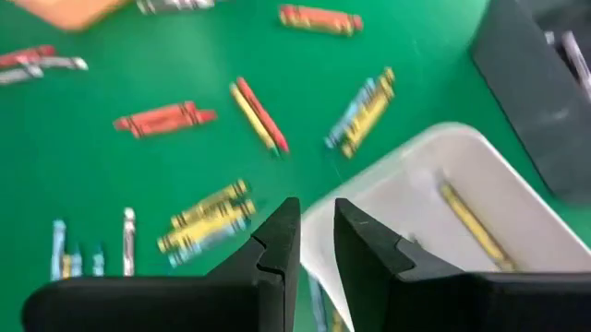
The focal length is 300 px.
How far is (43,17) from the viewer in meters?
0.338

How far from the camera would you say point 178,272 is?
0.271m

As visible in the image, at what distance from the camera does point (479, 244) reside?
23.7 cm

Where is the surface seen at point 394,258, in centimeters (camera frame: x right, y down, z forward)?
(2.2, 2.1, 6.5)

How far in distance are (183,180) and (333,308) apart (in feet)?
0.597

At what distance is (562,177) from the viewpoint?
0.222 metres

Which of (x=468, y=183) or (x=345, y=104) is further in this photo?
(x=345, y=104)

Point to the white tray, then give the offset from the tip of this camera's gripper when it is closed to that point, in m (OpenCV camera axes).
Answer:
[462,203], offset (0.128, 0.015, 0.136)

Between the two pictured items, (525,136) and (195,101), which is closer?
(525,136)

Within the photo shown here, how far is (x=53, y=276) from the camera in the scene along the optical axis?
0.287 metres

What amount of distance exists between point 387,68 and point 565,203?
0.186 m

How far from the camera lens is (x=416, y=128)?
0.274m

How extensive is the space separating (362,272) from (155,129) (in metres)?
0.292

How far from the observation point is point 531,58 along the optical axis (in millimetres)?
214

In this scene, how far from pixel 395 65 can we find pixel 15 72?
448 millimetres

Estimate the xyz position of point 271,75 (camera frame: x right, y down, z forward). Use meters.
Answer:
(-0.023, -0.092, 0.313)

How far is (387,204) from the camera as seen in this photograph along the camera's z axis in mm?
257

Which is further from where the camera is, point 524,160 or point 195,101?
point 195,101
